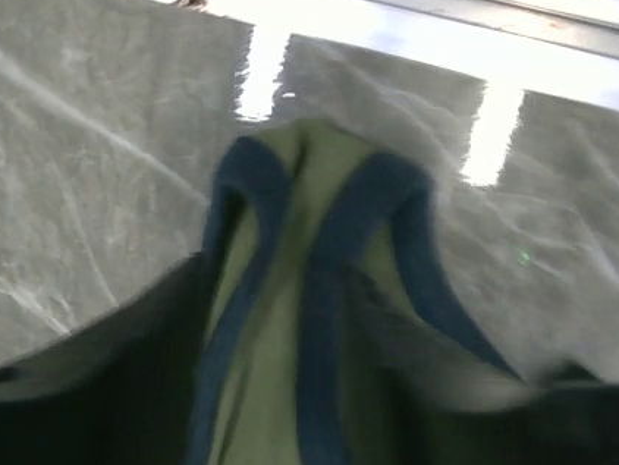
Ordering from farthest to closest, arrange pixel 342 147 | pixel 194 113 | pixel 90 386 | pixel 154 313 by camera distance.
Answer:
pixel 194 113, pixel 342 147, pixel 154 313, pixel 90 386

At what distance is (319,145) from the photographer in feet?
0.56

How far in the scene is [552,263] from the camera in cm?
18.9

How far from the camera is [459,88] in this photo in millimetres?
182

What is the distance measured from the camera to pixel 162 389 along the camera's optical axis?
96mm

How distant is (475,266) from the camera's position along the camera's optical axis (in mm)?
193

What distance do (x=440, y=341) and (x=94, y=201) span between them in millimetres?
156

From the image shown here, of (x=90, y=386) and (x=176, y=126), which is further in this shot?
(x=176, y=126)

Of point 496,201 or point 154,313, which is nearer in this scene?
point 154,313

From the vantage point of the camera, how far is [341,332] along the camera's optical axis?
0.433 feet

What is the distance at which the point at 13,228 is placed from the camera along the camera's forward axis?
0.22 meters

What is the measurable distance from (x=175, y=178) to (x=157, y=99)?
1.12 inches

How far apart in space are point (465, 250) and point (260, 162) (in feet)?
0.25

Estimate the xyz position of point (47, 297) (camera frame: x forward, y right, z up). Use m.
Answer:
(0.224, -0.103, -0.025)

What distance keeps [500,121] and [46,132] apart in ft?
0.53

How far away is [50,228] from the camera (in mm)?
217

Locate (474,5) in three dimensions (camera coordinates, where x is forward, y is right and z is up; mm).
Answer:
(182, 53, 73)

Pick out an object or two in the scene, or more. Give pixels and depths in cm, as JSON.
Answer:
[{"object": "navy-edged strap", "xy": [295, 229], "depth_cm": 17.0}]
